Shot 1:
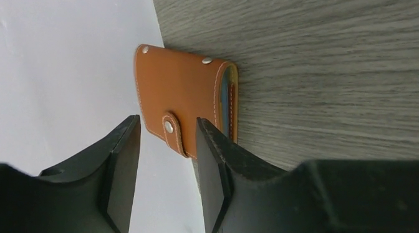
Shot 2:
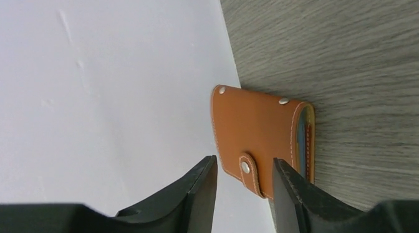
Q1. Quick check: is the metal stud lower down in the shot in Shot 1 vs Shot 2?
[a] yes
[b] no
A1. [b]

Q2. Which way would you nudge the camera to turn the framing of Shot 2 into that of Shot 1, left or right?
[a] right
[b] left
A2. [a]

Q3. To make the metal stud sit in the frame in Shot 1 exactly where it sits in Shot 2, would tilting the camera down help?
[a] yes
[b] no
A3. [b]

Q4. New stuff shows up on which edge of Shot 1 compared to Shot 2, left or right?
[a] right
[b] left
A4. [a]

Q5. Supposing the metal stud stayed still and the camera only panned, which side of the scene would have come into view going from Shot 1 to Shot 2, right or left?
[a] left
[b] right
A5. [a]

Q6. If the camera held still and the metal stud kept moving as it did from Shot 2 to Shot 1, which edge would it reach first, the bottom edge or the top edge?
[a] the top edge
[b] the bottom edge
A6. [a]

